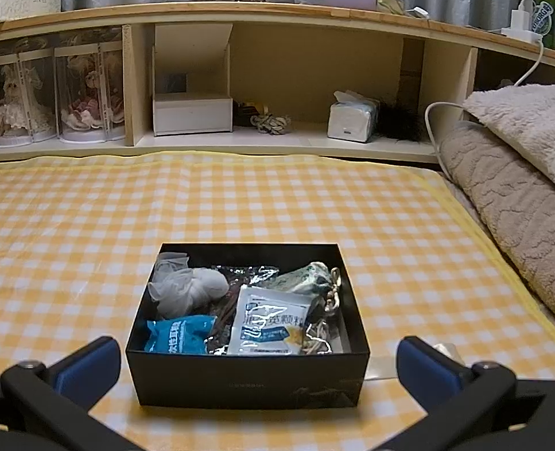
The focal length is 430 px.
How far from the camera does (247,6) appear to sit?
0.72 m

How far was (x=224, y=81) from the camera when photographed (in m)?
0.93

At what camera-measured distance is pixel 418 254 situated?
58.9 centimetres

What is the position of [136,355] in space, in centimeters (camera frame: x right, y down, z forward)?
(-11.2, 10.4, 31.7)

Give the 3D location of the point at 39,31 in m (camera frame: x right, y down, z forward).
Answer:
(-0.473, -0.393, 0.695)

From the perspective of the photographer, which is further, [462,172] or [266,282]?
[462,172]

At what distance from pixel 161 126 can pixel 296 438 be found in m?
0.74

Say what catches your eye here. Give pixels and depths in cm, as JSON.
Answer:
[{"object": "yellow checked cloth", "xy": [24, 238], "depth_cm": 55.1}, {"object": "black open box", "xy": [248, 387], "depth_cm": 33.6}, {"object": "white-and-blue sachet", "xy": [268, 324], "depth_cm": 38.3}, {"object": "blue packet", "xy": [176, 335], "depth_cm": 35.6}, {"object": "white crumpled cloth", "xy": [190, 287], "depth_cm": 41.1}, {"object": "greenish pouch", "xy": [305, 278], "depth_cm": 42.3}]

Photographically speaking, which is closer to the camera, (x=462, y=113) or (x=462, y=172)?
(x=462, y=172)

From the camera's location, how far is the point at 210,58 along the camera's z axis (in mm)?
924

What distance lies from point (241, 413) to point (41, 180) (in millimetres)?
606

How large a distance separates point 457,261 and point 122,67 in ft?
2.45

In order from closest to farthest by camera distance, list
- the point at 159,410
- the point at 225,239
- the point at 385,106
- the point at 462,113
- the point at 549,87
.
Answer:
the point at 159,410
the point at 225,239
the point at 549,87
the point at 462,113
the point at 385,106

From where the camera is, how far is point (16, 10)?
705 mm

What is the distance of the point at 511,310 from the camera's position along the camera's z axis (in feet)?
1.61

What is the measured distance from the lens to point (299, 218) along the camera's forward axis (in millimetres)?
657

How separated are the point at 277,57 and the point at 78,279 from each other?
74.4cm

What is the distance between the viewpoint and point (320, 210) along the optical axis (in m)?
0.68
